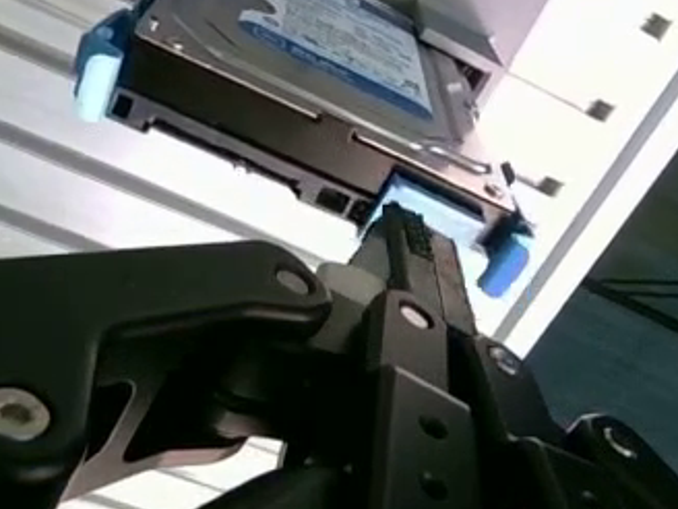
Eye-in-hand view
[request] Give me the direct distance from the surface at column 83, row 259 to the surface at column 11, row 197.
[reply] 30 cm
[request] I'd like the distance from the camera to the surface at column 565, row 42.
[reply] 34 cm
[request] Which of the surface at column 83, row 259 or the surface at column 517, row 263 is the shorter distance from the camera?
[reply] the surface at column 83, row 259
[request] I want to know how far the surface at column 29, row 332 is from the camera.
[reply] 9 cm
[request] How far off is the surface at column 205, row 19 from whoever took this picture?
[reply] 21 cm
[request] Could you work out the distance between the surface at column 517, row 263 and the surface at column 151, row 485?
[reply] 32 cm
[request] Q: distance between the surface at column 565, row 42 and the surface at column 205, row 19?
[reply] 18 cm
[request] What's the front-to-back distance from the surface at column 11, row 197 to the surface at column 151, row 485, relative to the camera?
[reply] 9 cm
